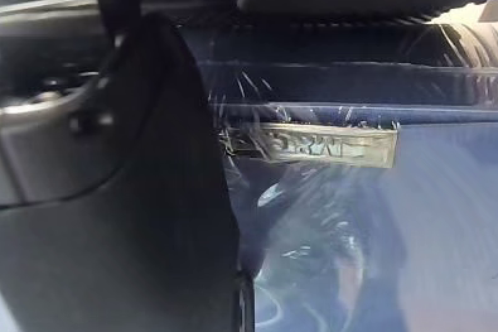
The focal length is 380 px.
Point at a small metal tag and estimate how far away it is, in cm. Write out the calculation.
Location: (363, 147)
Opposite edges: (231, 140), (395, 148)
Apparent size = √((395 - 231)² + (148 - 140)²) = 164 px
Physical size ≈ 3.6 cm
Distance from the camera = focal length · physical size / apparent size = 380 · 3.6 / 164 = 8.3 cm
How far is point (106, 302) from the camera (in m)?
0.058
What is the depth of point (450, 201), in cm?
8.2
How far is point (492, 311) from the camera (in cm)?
10.5
